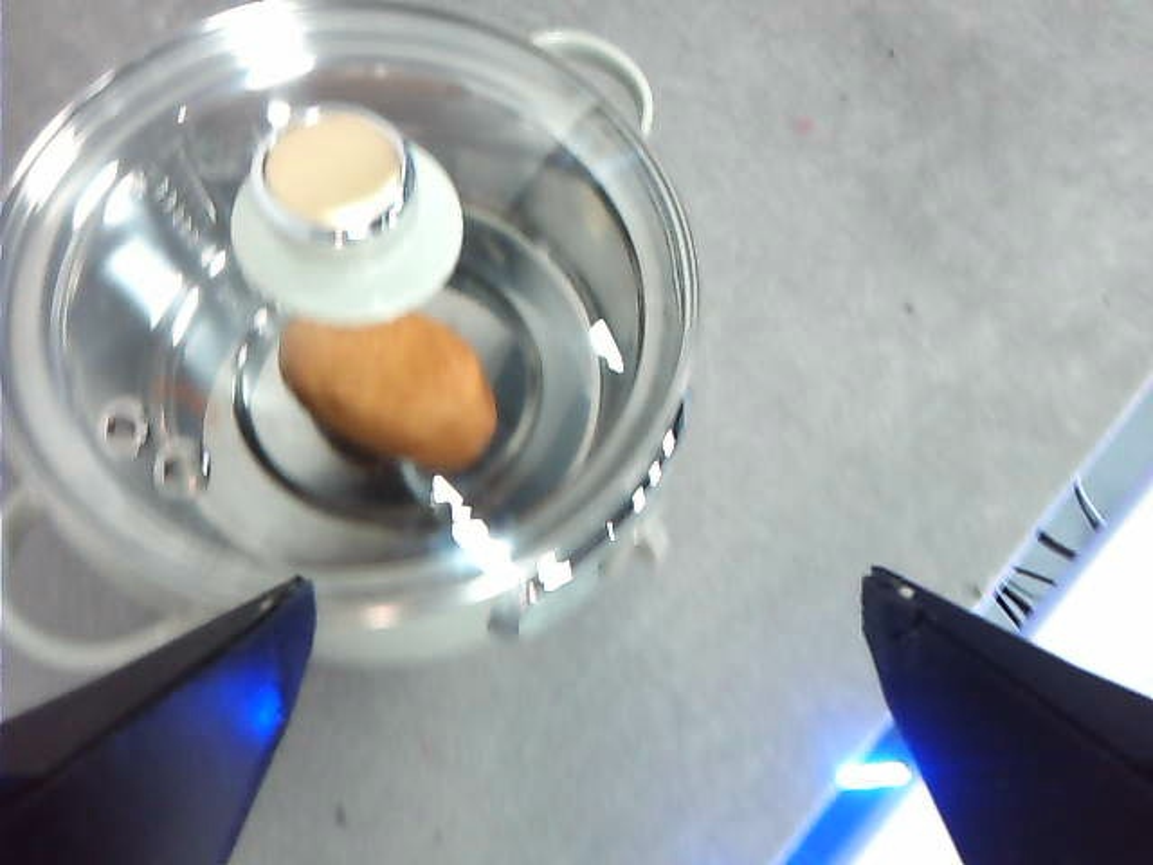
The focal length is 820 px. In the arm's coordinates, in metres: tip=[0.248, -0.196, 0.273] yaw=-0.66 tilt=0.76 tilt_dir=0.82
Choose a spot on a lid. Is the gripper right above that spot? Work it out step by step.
Lid: pixel (98, 427)
Where the gripper would land: (542, 714)
Error right in the image ≈ -0.155 m
Error up in the image ≈ 0.084 m
Image right, in the arm's axes = (cos(yaw), sin(yaw)) = (cos(-0.66), sin(-0.66)) = (0.790, -0.613)
Image up, in the arm's axes = (-sin(yaw), cos(yaw)) = (0.613, 0.790)
Move = error right × image right + error up × image up = -0.155 × (0.790, -0.613) + 0.084 × (0.613, 0.790) = (-0.071, 0.161) m
New position = tip + move = (0.248, -0.196) + (-0.071, 0.161) = (0.177, -0.035) m
Length of the move = √((-0.071)² + 0.161²) = 0.176 m
Lined up (within 0.02 m)? 0.176 ≥ 0.02, so no
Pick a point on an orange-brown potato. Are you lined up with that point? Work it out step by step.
Orange-brown potato: pixel (399, 388)
Where the gripper would land: (542, 714)
Error right in the image ≈ -0.060 m
Error up in the image ≈ 0.109 m
Image right, in the arm's axes = (cos(yaw), sin(yaw)) = (cos(-0.66), sin(-0.66)) = (0.790, -0.613)
Image up, in the arm's axes = (-sin(yaw), cos(yaw)) = (0.613, 0.790)
Move = error right × image right + error up × image up = -0.060 × (0.790, -0.613) + 0.109 × (0.613, 0.790) = (0.019, 0.123) m
New position = tip + move = (0.248, -0.196) + (0.019, 0.123) = (0.267, -0.073) m
Length of the move = √(0.019² + 0.123²) = 0.124 m
Lined up (within 0.02 m)? 0.124 ≥ 0.02, so no
